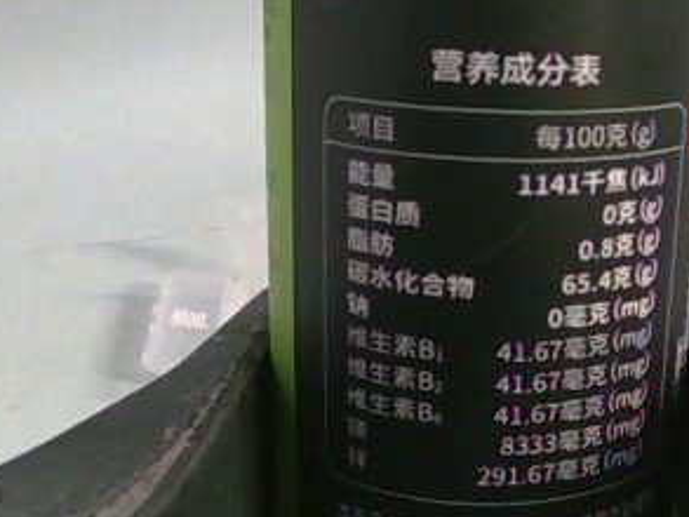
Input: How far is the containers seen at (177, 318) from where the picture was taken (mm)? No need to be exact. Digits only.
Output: 395
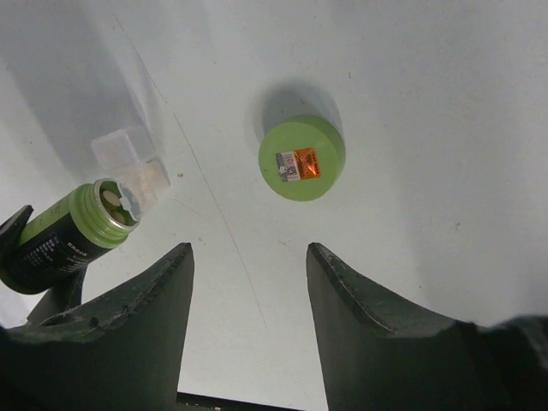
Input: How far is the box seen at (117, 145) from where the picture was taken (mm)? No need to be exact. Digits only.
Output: 260
